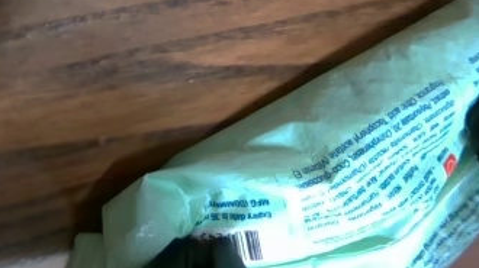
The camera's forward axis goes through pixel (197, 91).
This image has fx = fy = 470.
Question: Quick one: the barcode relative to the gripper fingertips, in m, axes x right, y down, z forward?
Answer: (0.010, -0.006, -0.007)

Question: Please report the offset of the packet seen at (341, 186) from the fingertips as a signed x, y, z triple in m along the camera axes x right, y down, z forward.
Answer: (0.029, -0.015, -0.004)

